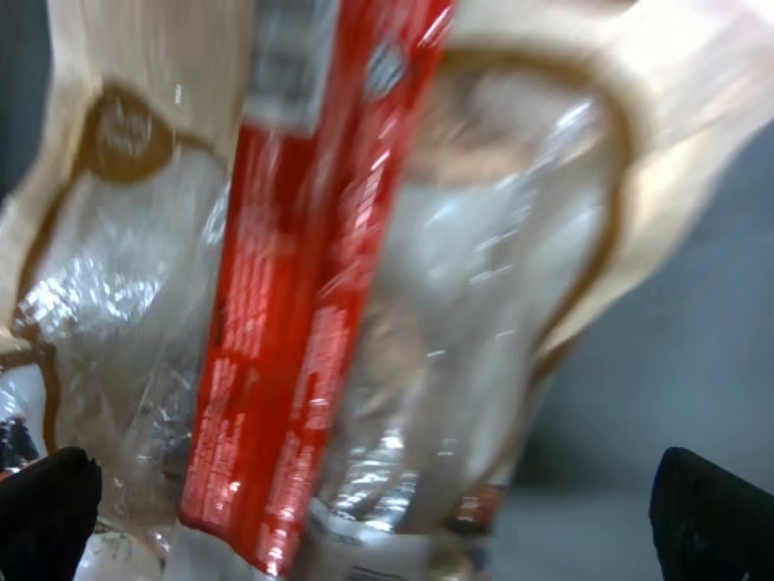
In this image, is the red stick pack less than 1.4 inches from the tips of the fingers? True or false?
False.

